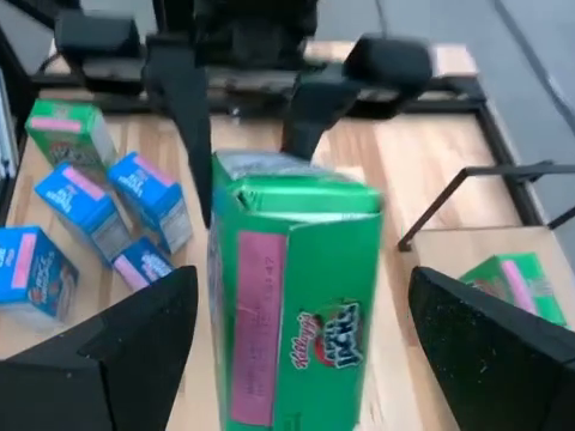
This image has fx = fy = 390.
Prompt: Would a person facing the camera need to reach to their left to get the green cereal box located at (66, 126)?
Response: No.

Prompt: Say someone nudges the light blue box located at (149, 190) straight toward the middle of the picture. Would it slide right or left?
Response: Right.

